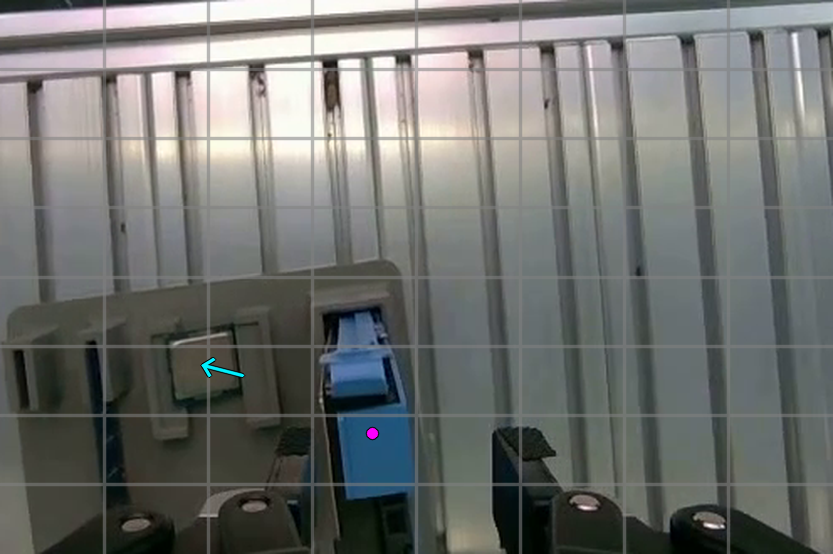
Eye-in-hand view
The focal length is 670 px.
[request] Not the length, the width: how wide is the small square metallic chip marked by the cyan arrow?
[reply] about 32 millimetres
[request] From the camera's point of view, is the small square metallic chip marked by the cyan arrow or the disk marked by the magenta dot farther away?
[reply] the small square metallic chip
